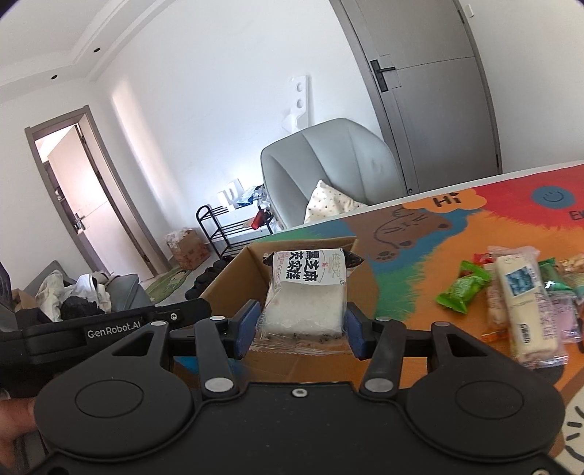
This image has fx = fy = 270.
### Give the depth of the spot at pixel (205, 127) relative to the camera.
2.000m

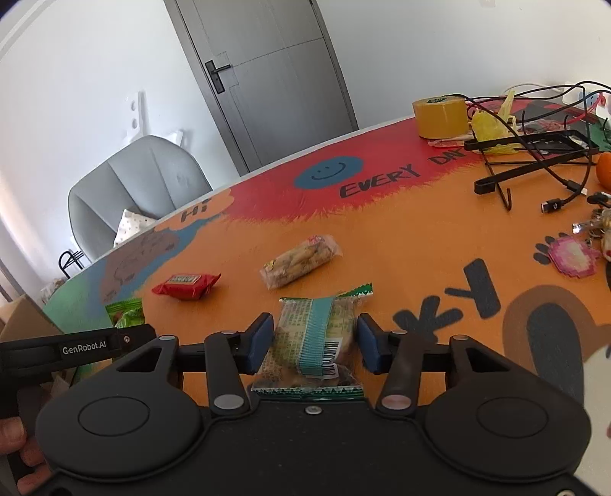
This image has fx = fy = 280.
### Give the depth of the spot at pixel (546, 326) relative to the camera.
0.119m

